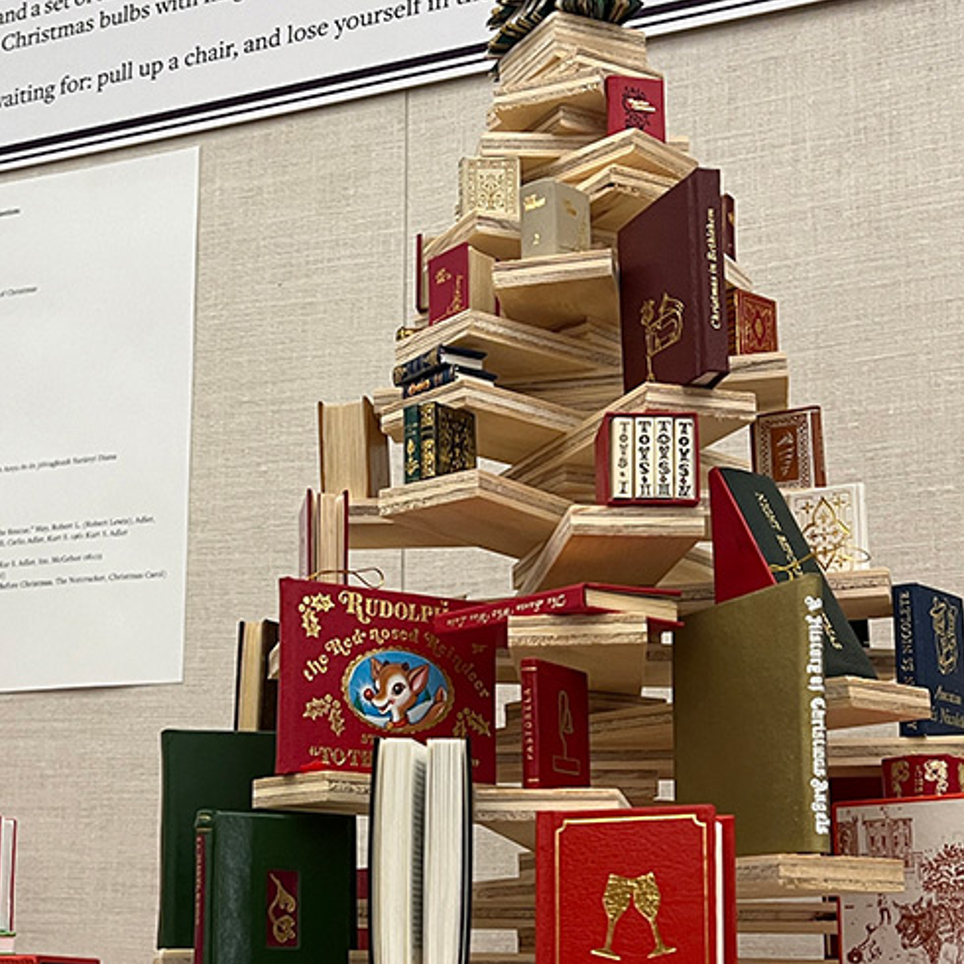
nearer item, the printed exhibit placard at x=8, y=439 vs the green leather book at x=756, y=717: green leather book
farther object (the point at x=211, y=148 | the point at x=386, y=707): point at x=211, y=148
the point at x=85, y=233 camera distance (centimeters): 115.4
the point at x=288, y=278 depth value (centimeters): 109.4
